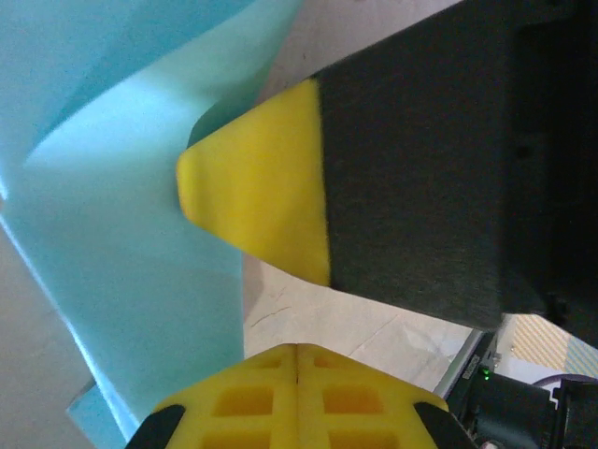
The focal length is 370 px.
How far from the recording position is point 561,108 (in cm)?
5.8

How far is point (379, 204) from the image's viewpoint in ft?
0.188

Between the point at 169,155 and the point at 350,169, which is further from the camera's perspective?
the point at 169,155

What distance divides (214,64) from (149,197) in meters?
0.034

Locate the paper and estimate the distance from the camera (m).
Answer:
(121, 234), 0.076 m

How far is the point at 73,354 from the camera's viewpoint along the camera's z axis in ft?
0.234

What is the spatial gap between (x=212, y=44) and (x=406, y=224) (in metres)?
0.061

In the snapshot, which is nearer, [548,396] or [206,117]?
[206,117]

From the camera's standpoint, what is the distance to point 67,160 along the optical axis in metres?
0.066

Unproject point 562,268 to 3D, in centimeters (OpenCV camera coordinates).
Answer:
(4.8, 0.8, 6.5)

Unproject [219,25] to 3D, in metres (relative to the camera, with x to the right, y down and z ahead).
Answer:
(-0.017, -0.046, 0.084)

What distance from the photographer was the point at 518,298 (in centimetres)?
6.3

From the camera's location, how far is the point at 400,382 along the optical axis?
0.233ft

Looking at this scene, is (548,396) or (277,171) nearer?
(277,171)

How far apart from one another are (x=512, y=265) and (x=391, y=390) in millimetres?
31

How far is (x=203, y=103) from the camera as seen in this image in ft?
0.275

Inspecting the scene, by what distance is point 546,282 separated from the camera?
0.217ft
